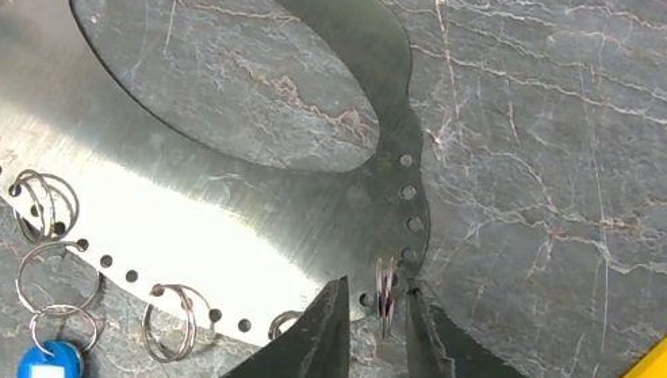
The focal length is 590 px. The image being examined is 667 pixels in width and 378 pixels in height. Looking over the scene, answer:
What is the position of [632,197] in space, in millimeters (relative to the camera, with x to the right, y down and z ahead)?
(88, 2, 165)

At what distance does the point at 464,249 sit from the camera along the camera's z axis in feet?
0.559

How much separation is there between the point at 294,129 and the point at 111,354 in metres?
0.090

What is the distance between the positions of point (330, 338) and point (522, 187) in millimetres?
92

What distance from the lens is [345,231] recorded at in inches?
6.97

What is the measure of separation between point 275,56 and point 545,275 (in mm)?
107

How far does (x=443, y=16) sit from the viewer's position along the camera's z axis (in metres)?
0.182

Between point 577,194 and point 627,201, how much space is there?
0.015m

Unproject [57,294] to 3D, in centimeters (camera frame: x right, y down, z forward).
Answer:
(-8.6, 3.4, 19.0)

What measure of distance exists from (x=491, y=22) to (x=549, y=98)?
1.16 inches

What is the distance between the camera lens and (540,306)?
165 mm

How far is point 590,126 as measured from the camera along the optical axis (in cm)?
17.0

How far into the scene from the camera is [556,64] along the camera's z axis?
0.174 metres

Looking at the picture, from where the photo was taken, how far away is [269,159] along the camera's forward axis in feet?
0.604

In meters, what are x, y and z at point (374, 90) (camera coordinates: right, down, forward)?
(0.013, -0.030, 0.182)

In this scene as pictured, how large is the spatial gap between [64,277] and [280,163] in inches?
3.06

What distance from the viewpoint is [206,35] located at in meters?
0.193

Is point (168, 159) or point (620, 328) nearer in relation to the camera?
point (620, 328)

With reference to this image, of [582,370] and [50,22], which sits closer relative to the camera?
[582,370]

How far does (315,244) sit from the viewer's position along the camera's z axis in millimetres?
178

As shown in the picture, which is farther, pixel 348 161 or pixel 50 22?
pixel 50 22
